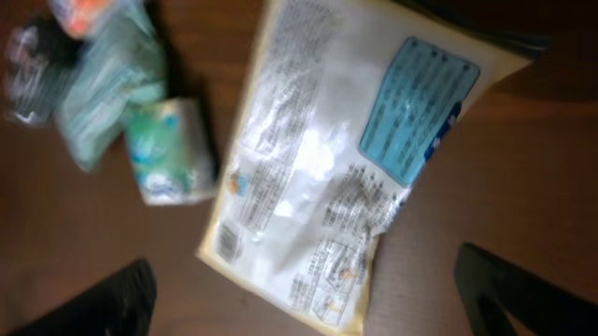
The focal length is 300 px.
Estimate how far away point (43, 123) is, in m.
0.243
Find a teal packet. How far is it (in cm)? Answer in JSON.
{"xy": [164, 132], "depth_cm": 20.3}
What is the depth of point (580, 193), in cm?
16.1
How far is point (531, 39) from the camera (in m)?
0.154
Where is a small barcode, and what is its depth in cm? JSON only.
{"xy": [227, 244], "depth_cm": 20.0}
